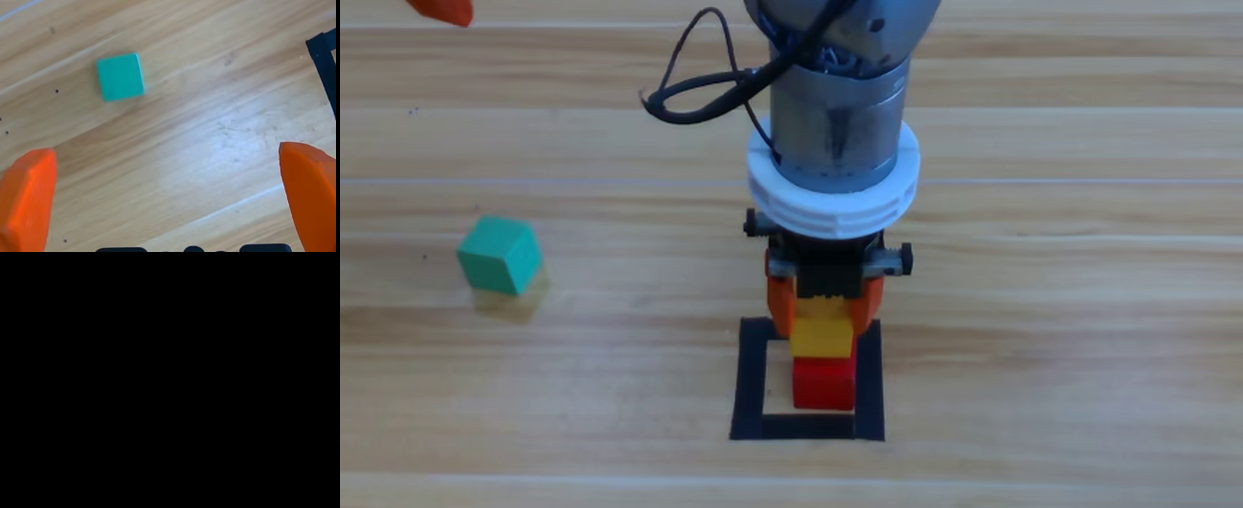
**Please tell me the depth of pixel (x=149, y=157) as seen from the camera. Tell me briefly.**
About 40.5 centimeters.

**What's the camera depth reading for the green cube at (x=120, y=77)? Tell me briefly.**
35.3 centimeters or so.

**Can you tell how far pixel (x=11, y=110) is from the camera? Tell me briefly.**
Depth: 39.3 centimeters.

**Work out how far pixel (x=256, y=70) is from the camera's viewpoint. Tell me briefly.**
Maybe 39.9 centimeters.

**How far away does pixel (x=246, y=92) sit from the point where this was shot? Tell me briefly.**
40.1 centimeters or so.

